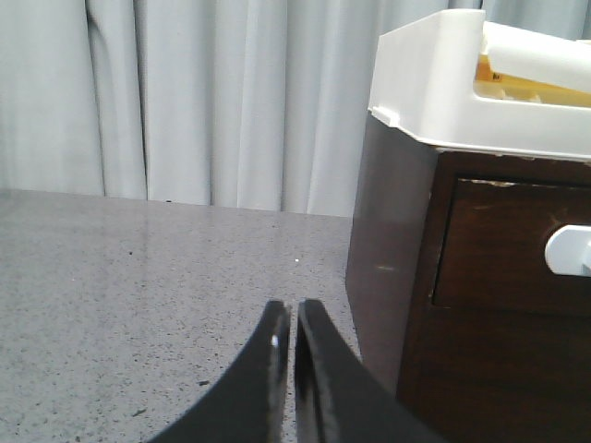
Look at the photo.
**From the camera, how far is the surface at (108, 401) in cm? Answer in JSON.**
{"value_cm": 33.8}

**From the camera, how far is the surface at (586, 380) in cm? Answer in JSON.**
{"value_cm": 28.5}

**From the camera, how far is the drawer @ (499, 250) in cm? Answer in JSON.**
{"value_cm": 25.9}

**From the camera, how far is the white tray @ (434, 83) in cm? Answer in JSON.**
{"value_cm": 25.4}

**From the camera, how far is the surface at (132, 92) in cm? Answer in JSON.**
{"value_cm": 73.3}

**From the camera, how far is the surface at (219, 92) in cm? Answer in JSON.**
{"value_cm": 75.1}

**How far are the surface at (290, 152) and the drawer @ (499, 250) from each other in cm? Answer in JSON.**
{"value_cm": 54.7}

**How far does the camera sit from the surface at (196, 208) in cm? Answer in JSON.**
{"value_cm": 77.3}

